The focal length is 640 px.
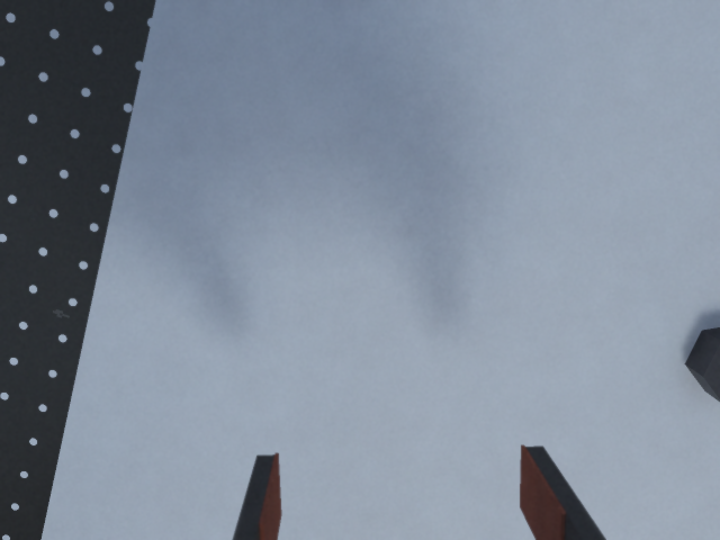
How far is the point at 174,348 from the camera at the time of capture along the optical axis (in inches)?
7.25

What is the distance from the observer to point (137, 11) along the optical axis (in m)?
0.166

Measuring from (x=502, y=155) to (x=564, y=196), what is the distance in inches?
0.82

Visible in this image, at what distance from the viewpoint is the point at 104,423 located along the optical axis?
189 mm

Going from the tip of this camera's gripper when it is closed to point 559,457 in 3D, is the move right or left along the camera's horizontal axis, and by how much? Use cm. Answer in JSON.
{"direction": "right", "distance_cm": 5.2}

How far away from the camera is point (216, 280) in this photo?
18.0 cm

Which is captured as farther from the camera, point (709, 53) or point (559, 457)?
point (559, 457)

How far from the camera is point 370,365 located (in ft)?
0.613

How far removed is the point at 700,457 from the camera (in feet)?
0.644

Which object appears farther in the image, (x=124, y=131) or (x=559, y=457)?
(x=559, y=457)

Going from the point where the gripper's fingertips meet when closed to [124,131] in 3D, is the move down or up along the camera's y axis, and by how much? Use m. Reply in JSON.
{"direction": "up", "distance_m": 0.083}

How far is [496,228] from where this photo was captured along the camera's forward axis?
17.9 cm

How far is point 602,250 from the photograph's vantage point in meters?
0.181

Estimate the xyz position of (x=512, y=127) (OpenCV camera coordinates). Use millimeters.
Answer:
(41, -38, 173)

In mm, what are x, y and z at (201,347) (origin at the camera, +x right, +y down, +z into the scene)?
(-45, 22, 184)

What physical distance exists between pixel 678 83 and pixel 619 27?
0.073 ft

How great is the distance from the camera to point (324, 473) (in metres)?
0.194

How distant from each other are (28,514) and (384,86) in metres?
0.165

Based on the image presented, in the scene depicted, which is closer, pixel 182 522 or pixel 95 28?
pixel 95 28

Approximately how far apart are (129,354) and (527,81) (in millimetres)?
134

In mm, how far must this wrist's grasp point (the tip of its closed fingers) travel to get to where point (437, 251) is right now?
66

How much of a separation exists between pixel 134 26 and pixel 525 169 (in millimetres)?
110

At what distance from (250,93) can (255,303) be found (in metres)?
0.057

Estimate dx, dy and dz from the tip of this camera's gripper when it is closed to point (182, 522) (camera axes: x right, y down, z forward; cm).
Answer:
(-6.3, 3.1, 5.6)

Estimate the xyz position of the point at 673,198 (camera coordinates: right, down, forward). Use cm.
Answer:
(8.7, -2.0, 17.9)
